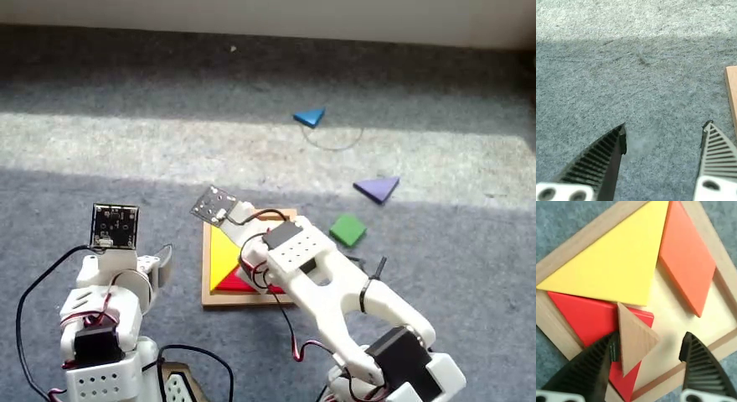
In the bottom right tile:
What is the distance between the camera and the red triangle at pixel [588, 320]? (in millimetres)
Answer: 119
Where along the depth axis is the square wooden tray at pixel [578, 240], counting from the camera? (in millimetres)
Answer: 108
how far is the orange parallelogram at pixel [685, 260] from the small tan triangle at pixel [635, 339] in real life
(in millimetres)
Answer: 57
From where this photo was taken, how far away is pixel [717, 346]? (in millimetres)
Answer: 132
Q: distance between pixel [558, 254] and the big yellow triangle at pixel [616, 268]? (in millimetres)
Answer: 34
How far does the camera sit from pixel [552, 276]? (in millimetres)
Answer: 110
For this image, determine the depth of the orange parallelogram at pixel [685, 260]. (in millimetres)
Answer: 114
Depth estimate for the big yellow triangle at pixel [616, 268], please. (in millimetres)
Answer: 112
